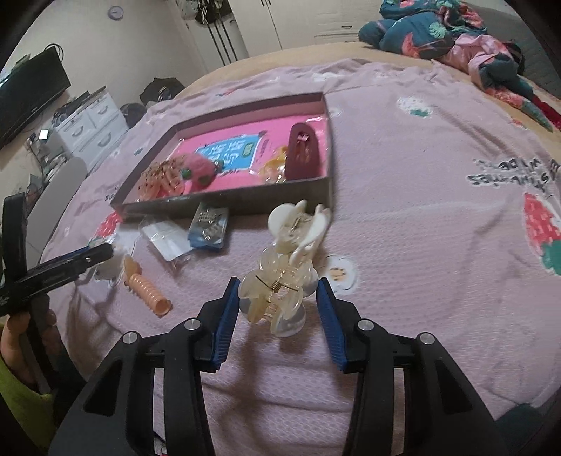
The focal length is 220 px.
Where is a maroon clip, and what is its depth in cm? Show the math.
Location: (303, 150)
Edges: (286, 151), (319, 151)
Size in the image = 319 - 286 = 33 px
Physical size ~ 3.5 cm
Depth = focal length * physical size / size in the image = 220 * 3.5 / 33 = 23.3 cm
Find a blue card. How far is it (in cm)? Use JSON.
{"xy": [208, 230], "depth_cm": 18.6}
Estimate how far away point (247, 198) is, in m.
0.19
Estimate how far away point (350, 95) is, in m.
0.32
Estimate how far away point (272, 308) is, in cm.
10.4
